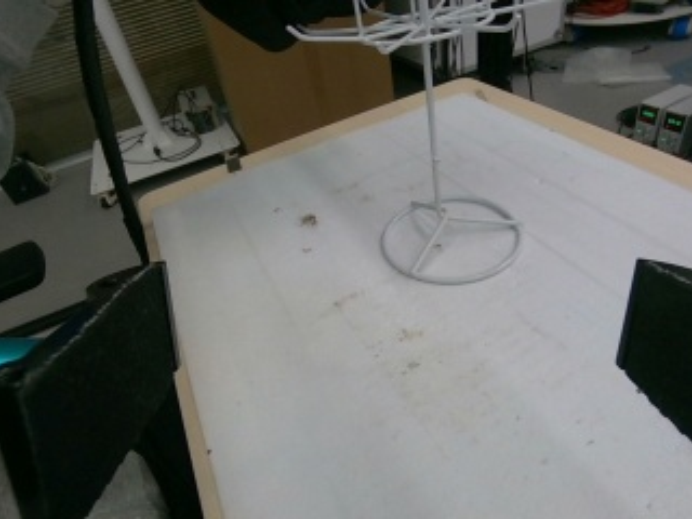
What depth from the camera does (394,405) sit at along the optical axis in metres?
0.337

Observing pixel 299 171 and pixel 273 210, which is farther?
pixel 299 171

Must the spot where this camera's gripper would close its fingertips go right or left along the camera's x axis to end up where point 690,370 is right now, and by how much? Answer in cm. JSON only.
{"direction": "right", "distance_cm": 4.5}

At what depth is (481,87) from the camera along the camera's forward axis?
2.461 feet

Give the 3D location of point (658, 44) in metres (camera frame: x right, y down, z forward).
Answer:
(1.697, -1.170, 2.531)

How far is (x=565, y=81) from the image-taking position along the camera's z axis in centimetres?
238.8

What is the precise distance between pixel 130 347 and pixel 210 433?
302 mm

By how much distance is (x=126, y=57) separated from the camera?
202.8 cm

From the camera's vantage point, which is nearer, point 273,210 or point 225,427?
point 225,427

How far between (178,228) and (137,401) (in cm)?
54.1

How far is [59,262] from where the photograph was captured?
1.882 meters

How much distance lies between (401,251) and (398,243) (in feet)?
0.046

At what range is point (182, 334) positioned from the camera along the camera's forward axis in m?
0.436

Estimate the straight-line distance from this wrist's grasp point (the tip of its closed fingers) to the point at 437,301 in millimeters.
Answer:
306

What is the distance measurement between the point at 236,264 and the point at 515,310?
284 millimetres

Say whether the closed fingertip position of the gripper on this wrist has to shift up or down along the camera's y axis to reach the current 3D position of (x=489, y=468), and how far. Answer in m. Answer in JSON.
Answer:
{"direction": "down", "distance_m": 0.124}

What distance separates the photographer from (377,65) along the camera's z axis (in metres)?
2.134

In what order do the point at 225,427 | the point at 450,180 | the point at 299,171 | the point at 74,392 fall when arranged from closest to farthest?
the point at 74,392 < the point at 225,427 < the point at 450,180 < the point at 299,171

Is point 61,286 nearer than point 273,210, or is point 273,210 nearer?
point 273,210

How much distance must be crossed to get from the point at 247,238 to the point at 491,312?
0.936 feet

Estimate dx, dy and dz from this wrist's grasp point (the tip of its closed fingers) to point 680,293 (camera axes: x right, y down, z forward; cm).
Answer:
(4.4, -0.1, -3.9)

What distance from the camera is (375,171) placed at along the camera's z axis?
601mm

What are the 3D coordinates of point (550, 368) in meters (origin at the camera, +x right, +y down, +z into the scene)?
(0.147, 0.079, 0.338)

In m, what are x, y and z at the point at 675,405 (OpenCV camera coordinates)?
(0.054, 0.024, 0.076)

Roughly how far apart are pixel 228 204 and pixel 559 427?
1.502 feet

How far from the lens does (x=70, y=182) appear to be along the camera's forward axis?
246.5 centimetres

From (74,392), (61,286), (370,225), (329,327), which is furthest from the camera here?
(61,286)
